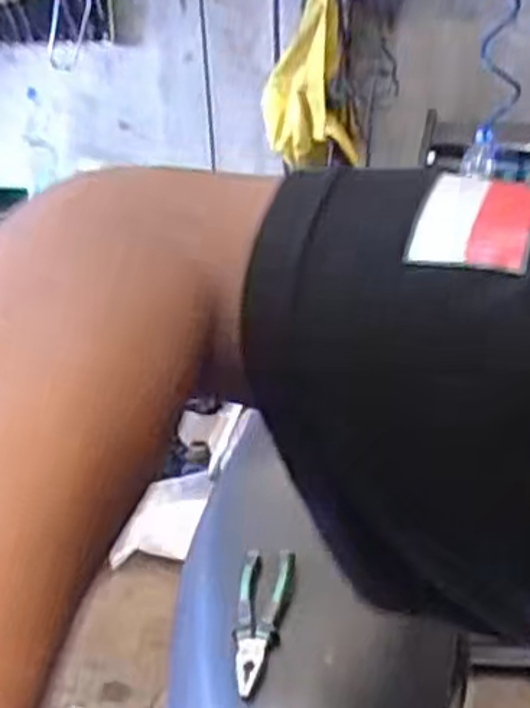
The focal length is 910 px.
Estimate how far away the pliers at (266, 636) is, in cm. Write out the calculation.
Edges: (280, 552), (254, 694)
Physical span across the view: about 14.2 cm
Apparent span = sqrt((280 - 254)^2 + (694 - 552)^2) = 144 px
Depth = focal length * physical span / apparent span = 910 * 14.2 / 144 = 89.7 cm
